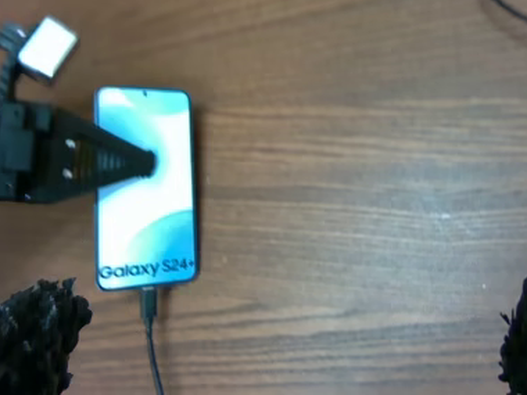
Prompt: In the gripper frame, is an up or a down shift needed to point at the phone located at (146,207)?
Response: Down

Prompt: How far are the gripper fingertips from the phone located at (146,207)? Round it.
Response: About 29 cm

